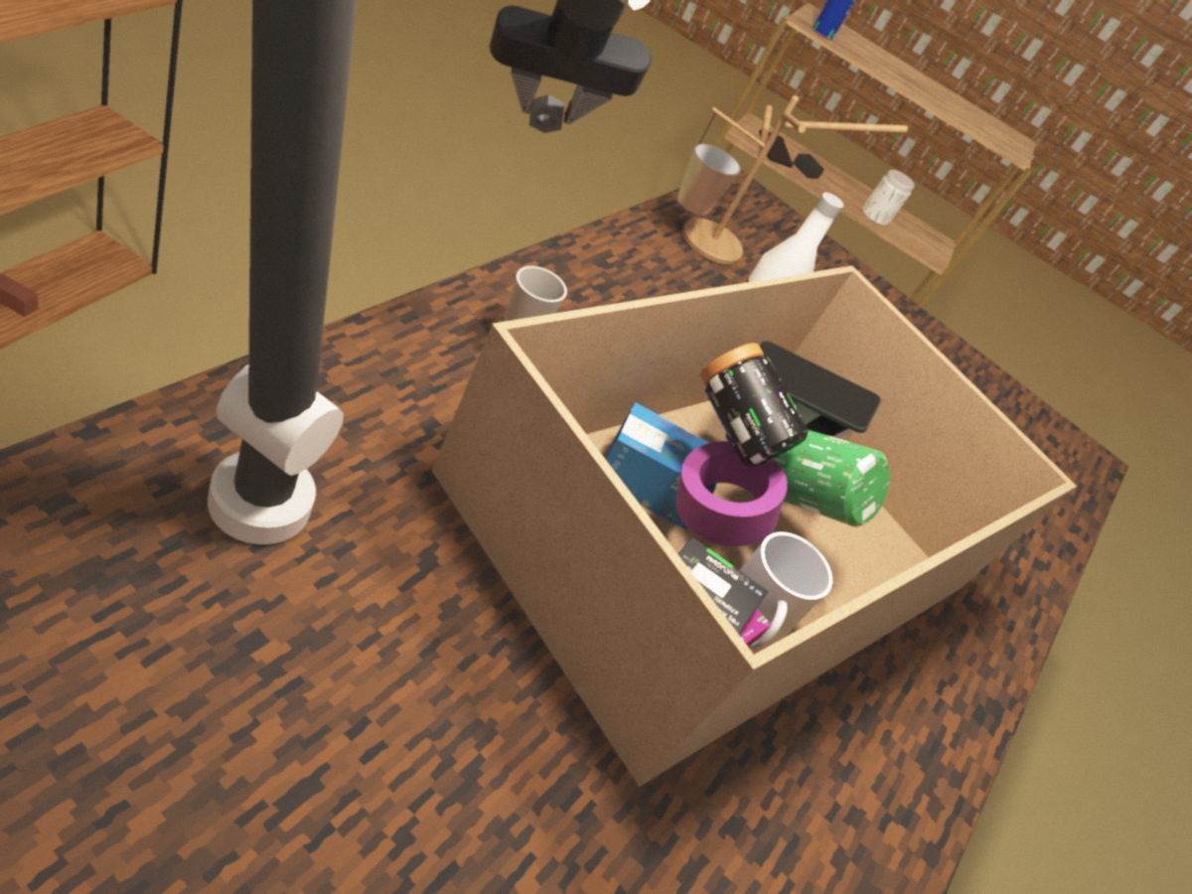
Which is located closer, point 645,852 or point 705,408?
point 645,852

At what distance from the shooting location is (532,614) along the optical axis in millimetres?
961

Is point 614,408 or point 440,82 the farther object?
point 440,82

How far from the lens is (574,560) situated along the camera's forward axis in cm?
88.9

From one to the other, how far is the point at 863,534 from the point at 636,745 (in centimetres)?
52.4

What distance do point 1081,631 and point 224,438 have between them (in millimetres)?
2307

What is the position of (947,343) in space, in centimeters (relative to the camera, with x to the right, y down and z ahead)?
(64.0, -18.9, 173.5)

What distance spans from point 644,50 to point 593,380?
37.2cm

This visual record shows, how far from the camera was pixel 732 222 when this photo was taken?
5.666 ft

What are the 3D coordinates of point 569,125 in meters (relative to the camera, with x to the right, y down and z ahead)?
(-0.091, -1.115, 3.304)

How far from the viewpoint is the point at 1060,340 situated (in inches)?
145.50

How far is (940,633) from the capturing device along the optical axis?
3.926 ft

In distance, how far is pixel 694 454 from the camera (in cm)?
105.0

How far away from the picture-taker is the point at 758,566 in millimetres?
1002

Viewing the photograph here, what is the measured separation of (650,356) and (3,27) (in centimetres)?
110.6

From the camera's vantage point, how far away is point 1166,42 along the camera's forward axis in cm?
359.9

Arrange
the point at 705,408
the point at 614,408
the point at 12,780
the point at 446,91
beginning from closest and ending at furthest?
1. the point at 12,780
2. the point at 614,408
3. the point at 705,408
4. the point at 446,91
